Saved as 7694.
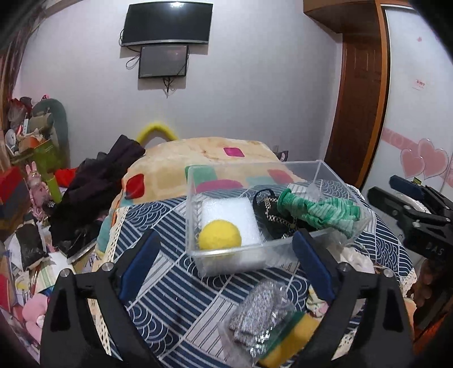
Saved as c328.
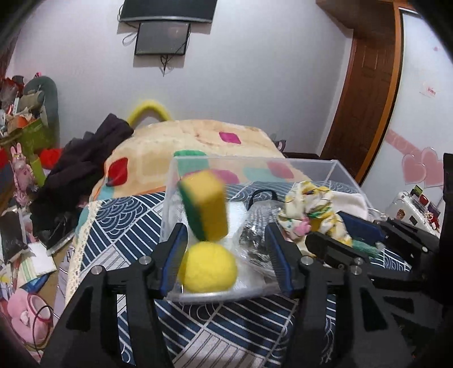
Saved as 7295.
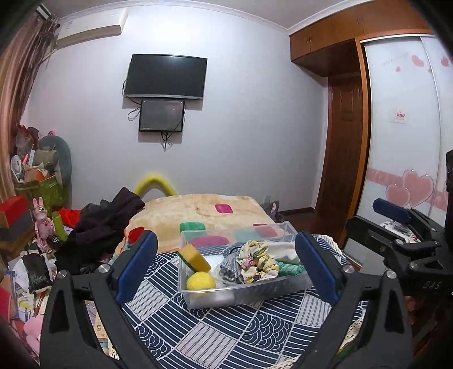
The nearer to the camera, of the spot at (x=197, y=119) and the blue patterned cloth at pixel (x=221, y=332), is the blue patterned cloth at pixel (x=221, y=332).
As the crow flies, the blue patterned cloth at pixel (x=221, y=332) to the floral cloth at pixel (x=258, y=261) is 14.3cm.
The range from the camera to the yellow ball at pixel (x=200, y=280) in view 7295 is 24.8cm.
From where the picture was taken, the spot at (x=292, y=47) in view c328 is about 124.7cm away.
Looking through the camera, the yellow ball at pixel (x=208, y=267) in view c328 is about 11.7cm away.
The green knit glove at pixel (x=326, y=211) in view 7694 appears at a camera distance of 18.3cm.
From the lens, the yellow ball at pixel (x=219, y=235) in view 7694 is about 18.1cm away.
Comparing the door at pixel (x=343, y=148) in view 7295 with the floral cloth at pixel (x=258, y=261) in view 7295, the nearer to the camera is the floral cloth.
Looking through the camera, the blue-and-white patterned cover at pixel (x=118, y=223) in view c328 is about 19.8cm away.
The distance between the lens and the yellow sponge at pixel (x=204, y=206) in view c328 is 13.0cm.
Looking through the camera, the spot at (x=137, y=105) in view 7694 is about 123.1cm away.
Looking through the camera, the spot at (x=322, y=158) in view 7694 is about 224.4cm away.
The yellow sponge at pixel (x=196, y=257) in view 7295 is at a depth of 26.8cm.
